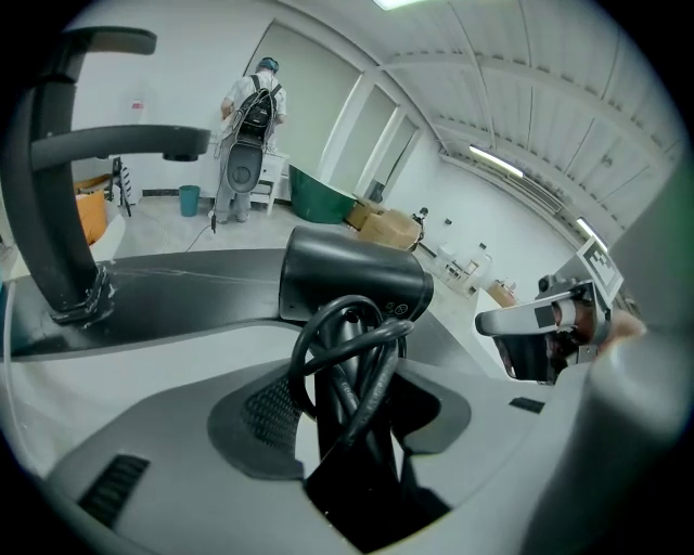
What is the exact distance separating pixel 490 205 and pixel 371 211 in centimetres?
349.3

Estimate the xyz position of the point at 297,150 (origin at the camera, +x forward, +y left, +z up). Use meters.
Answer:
(2.120, 0.754, 2.027)

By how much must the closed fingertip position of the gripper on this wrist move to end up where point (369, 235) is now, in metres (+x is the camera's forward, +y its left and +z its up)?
(2.553, -0.382, 0.779)

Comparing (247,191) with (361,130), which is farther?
(361,130)

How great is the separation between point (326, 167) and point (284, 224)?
144.0 centimetres

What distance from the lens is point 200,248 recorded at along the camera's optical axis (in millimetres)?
1065

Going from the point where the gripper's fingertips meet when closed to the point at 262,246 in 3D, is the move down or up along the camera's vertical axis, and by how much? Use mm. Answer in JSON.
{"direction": "up", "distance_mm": 365}

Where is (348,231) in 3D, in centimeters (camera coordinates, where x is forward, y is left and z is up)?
(277.2, -4.8, 83.0)

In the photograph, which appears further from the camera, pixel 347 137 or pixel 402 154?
pixel 402 154

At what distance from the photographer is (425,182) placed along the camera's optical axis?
13.686ft

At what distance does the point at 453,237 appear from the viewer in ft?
13.507

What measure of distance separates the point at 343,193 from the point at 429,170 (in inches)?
131.95

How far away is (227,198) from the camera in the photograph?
1332 mm

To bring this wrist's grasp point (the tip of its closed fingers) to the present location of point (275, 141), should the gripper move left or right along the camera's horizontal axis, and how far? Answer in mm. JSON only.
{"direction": "left", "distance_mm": 976}

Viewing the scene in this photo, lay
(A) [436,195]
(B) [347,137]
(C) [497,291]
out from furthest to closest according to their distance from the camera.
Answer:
1. (A) [436,195]
2. (C) [497,291]
3. (B) [347,137]

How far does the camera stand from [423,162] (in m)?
3.600

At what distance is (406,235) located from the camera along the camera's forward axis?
255.7cm

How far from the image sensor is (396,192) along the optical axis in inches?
152.80

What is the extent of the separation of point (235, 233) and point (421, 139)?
4475mm

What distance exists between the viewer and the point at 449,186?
154.14 inches

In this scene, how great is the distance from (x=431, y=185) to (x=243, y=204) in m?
5.048

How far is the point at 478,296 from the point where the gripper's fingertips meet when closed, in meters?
1.776

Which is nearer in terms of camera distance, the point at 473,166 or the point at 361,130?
the point at 361,130

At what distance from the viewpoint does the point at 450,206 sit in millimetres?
4015

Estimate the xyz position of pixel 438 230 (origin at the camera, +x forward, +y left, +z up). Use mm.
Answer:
(4377, -2751, 1453)

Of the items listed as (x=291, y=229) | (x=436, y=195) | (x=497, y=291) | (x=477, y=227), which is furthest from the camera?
(x=436, y=195)

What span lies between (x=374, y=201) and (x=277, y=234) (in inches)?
121.95
